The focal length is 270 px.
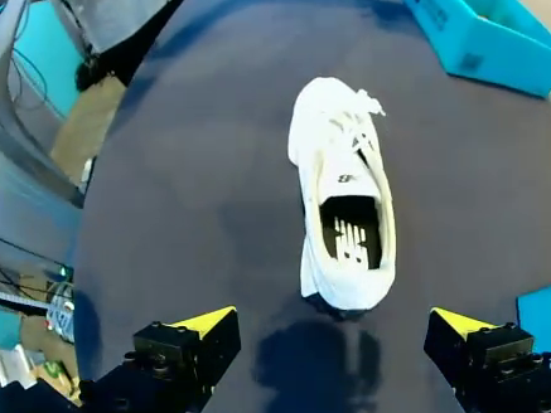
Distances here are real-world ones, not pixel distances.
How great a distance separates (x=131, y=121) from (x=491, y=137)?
0.622 metres

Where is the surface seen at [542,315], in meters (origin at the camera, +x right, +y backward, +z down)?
(0.323, -0.181, 0.139)

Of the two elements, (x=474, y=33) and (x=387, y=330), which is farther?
(x=474, y=33)

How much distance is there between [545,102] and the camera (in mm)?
330

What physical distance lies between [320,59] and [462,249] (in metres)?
0.380

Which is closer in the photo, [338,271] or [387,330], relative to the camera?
[338,271]

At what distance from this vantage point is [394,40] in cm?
42.2

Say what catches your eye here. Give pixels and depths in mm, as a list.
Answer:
- insole [353, 238]: 254 mm

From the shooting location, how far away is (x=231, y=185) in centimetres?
33.8

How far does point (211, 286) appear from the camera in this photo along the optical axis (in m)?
0.294

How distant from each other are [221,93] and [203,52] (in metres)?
0.158

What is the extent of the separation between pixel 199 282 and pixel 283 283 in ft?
0.327

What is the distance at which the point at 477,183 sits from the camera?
0.953 ft

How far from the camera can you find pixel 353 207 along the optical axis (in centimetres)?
26.5

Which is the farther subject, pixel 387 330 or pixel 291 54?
pixel 291 54

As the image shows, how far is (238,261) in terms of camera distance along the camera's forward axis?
0.300 metres

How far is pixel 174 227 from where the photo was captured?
32.8 cm

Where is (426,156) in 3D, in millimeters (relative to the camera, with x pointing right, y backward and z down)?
(203, -316, -71)
